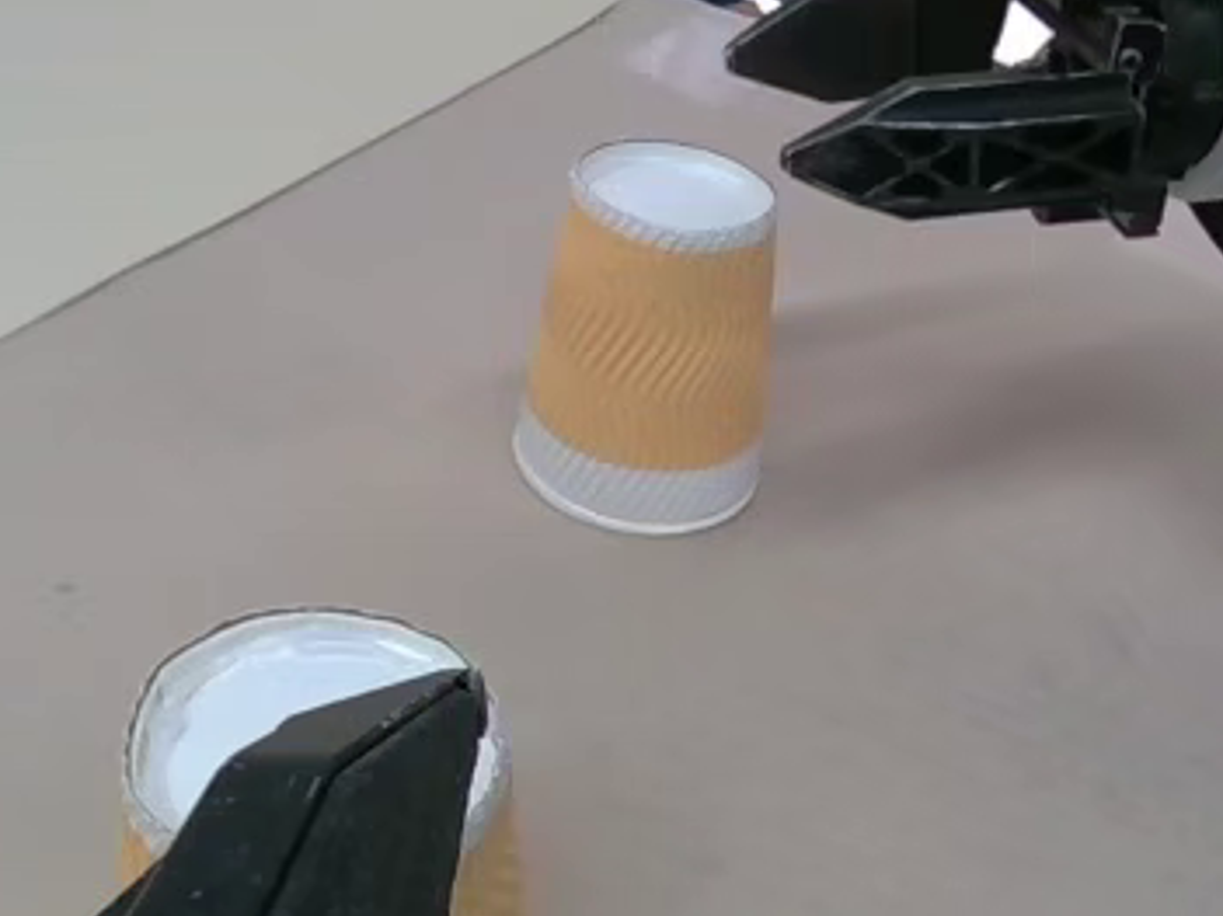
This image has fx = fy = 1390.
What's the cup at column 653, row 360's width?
60 mm
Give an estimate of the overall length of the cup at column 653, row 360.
99 mm
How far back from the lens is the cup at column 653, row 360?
356 mm
